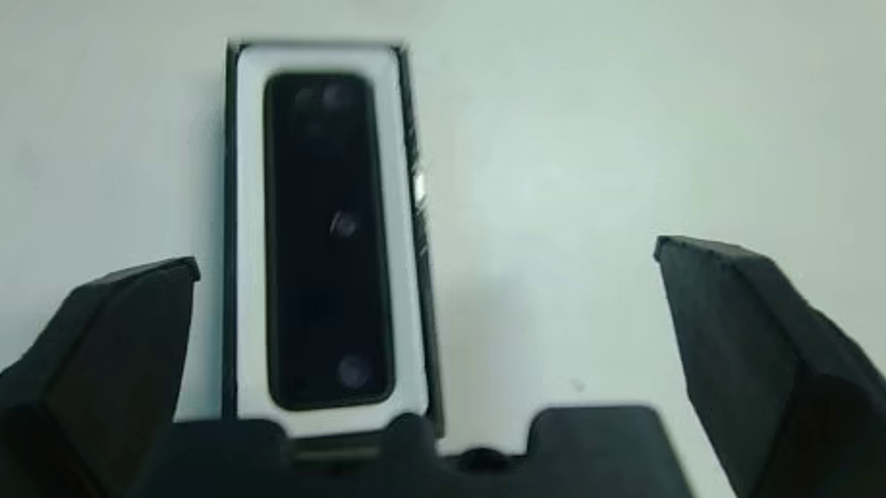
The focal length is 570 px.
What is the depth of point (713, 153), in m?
0.186
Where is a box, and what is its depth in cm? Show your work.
Location: (242, 319)
Opposite edges: (224, 247), (427, 247)
Size in the image = 427 - 224 = 203 px
True size: about 4.8 cm
Depth = focal length * true size / size in the image = 570 * 4.8 / 203 = 13.5 cm
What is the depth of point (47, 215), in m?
0.149
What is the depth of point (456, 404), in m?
0.151
